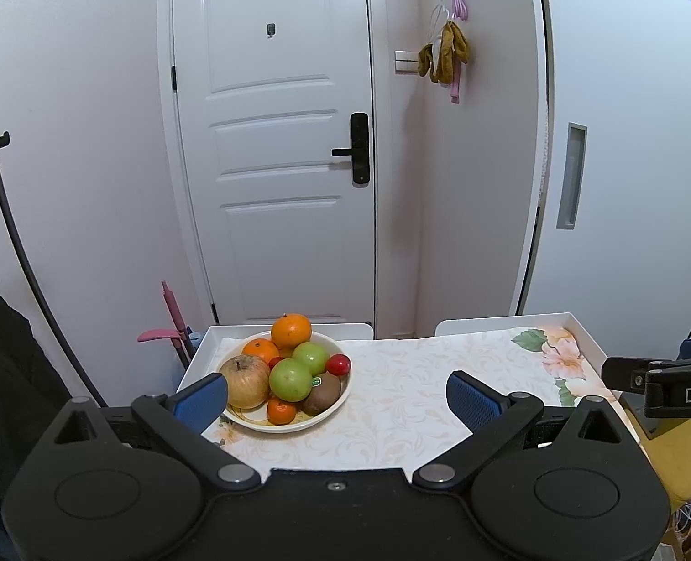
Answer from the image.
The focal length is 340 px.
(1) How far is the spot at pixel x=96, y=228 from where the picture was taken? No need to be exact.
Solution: Approximately 76 centimeters.
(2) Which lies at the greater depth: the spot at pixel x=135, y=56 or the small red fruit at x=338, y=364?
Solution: The spot at pixel x=135, y=56.
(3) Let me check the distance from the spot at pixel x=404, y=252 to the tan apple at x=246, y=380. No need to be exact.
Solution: Approximately 112 centimeters.
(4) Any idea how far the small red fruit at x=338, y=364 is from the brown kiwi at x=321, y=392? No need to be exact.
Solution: Approximately 5 centimeters.
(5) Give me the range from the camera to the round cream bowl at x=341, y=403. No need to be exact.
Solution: Approximately 40 centimeters.
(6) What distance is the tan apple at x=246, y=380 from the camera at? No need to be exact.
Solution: Approximately 39 centimeters.
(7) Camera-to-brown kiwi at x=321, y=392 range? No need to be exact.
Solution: Approximately 40 centimeters.
